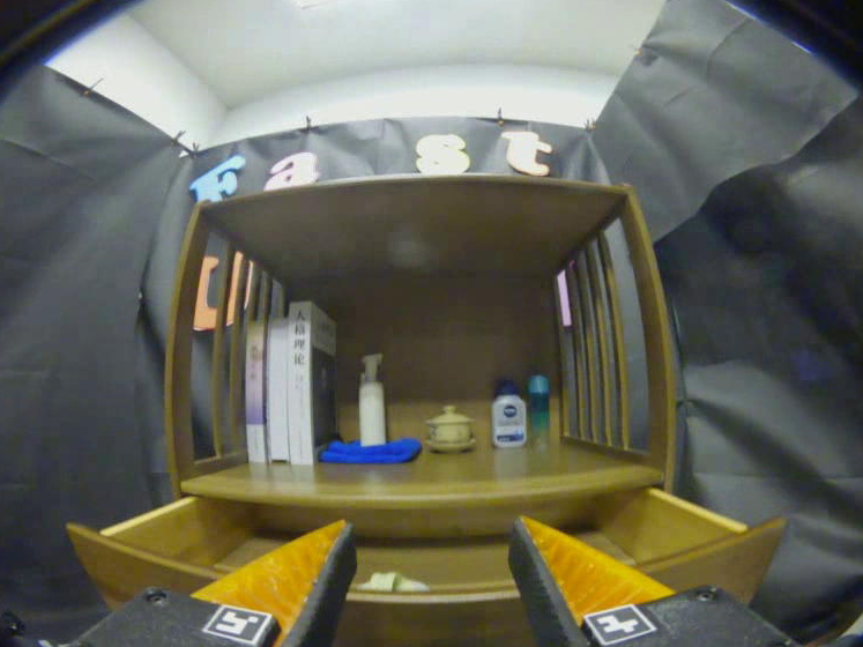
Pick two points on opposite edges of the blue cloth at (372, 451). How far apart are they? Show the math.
Physical span ≈ 15.1 cm
Edge pixels: (320, 453), (420, 450)
Apparent span = √((420 - 320)² + (453 - 450)²) = 100 px
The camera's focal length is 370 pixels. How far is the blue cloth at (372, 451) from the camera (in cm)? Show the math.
Distance = focal length · physical span / apparent span = 370 · 15.1 / 100 = 55.9 cm
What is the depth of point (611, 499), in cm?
42.1
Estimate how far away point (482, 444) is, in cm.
68.0
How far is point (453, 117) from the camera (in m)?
1.362
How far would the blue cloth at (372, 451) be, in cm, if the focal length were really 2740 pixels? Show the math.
Distance = focal length · physical span / apparent span = 2740 · 15.1 / 100 = 413.7 cm
